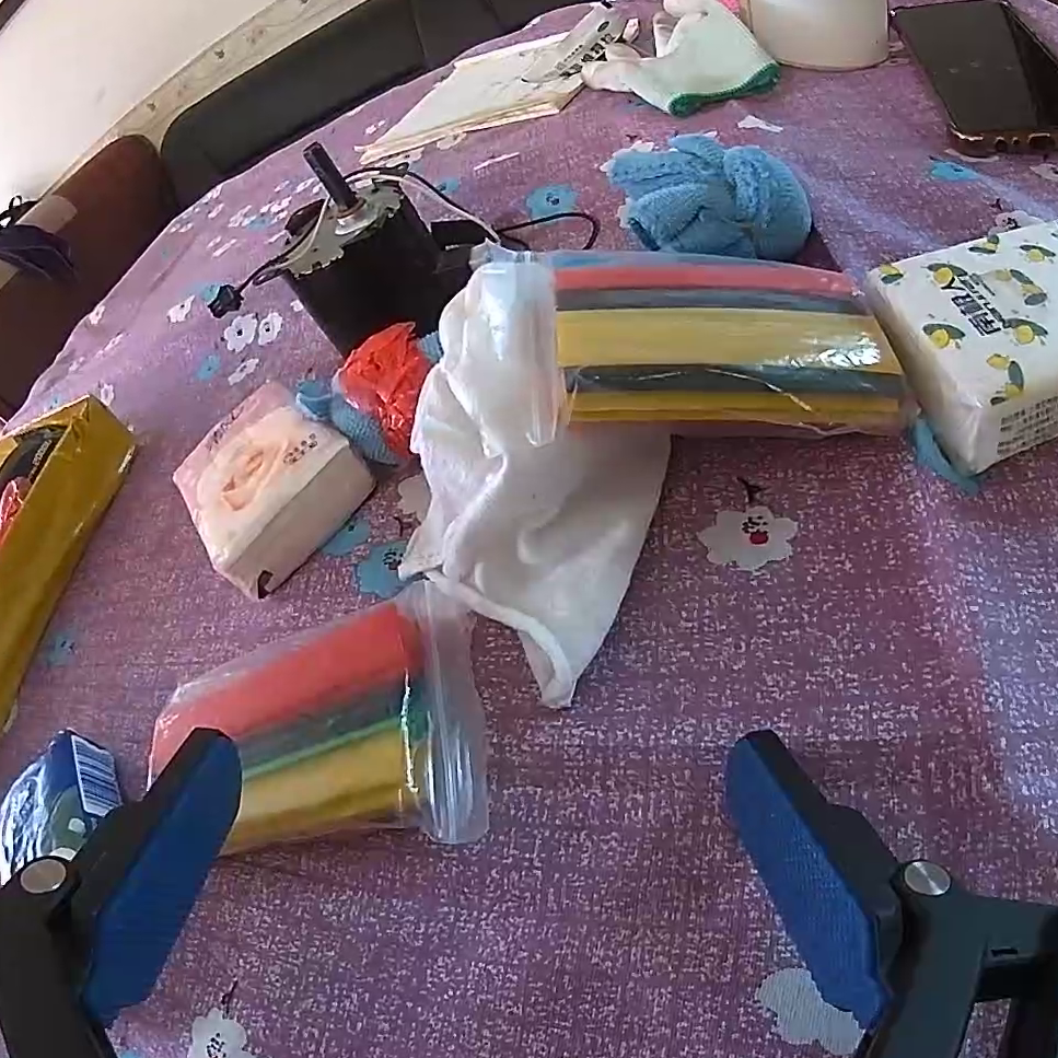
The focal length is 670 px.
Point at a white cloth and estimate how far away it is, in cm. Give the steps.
Pixel: (537, 518)
Opposite edges: (413, 449), (653, 514)
Size in pixels = √((653 - 413)² + (514 - 449)²) = 249 px
Physical size ≈ 5.8 cm
Depth = focal length × physical size / size in pixels = 670 × 5.8 / 249 = 15.6 cm
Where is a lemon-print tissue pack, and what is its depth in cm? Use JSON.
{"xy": [1024, 335], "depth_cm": 10.5}
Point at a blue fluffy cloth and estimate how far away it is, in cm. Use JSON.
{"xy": [696, 196], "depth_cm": 16.3}
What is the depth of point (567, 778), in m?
0.130
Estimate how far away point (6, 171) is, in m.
1.634
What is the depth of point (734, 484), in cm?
15.2
